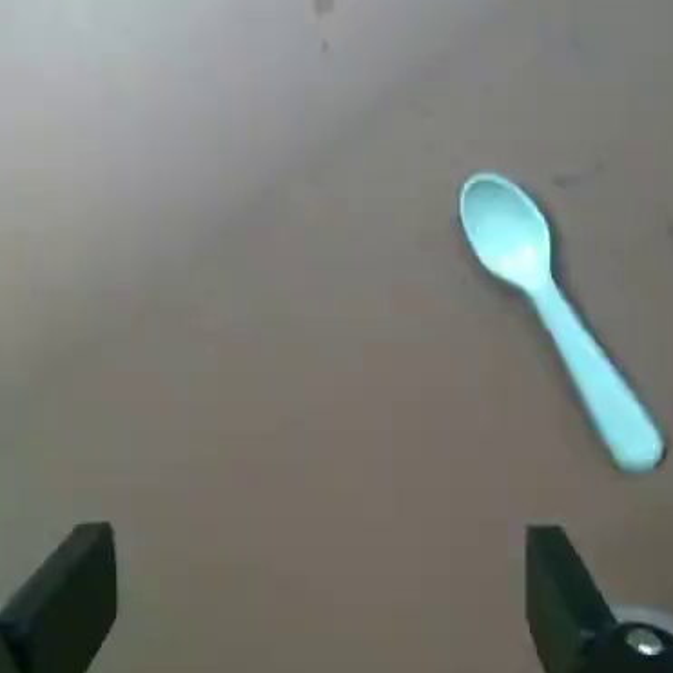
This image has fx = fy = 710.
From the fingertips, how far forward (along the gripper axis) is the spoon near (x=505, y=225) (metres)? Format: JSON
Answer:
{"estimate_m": 0.166}
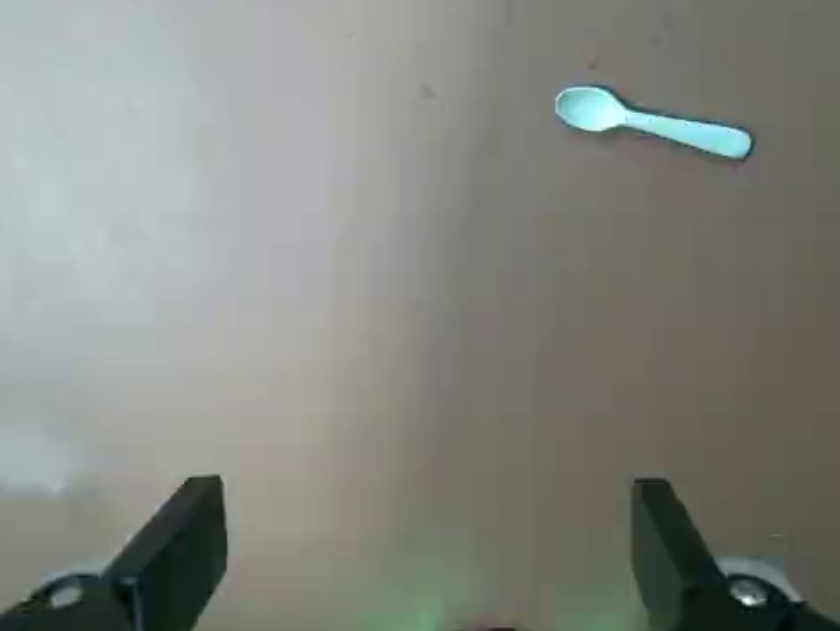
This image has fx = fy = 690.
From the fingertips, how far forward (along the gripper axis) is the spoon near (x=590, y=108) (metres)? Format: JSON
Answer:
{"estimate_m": 0.409}
